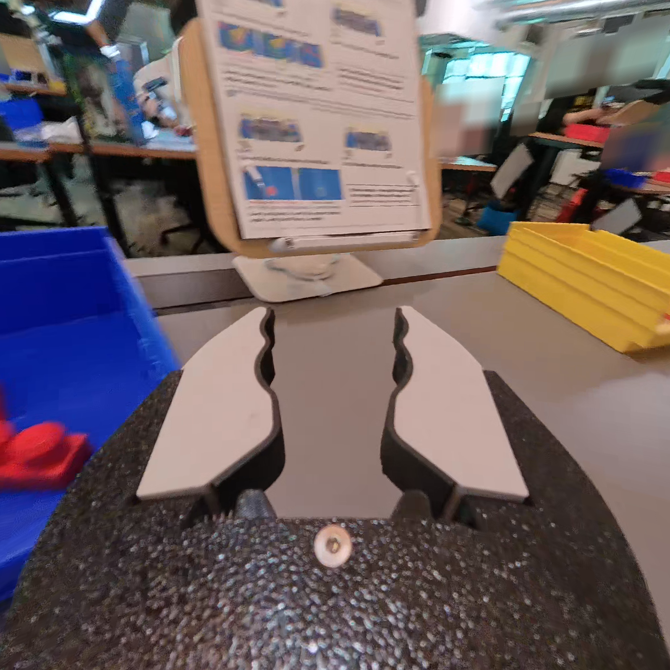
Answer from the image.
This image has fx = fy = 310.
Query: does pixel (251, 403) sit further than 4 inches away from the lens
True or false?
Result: false
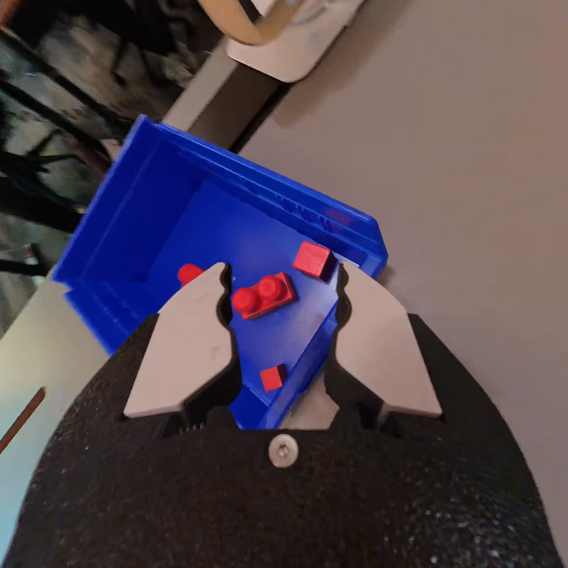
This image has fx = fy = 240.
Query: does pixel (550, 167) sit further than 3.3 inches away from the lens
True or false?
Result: true
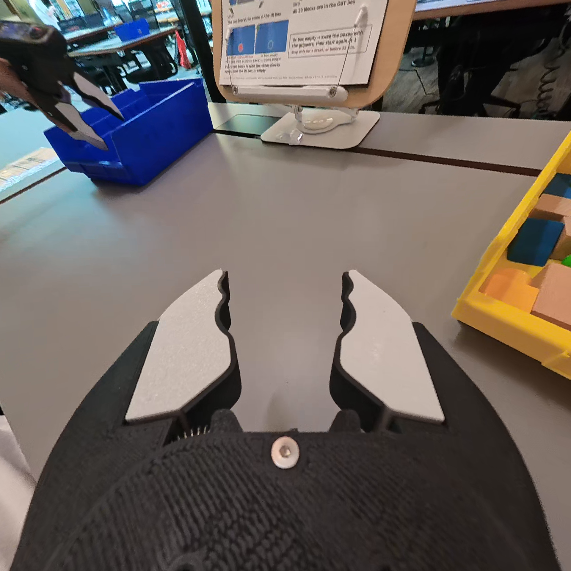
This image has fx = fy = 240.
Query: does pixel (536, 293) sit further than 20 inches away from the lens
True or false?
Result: false
